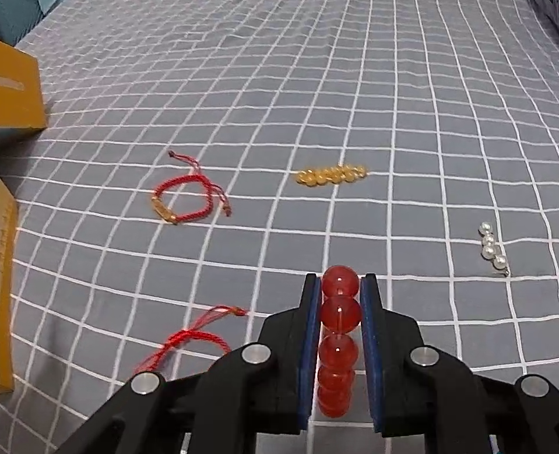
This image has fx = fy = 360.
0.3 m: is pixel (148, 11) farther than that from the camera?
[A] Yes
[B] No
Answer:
[A]
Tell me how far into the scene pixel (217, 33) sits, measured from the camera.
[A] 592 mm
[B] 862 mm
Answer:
[A]
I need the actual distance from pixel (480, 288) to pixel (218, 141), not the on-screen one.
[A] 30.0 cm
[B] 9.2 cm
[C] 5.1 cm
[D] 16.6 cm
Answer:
[A]
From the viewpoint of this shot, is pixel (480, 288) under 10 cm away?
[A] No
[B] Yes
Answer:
[A]
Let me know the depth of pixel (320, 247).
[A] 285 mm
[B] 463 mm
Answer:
[A]
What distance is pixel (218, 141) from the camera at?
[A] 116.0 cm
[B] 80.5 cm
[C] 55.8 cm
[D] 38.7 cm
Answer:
[D]
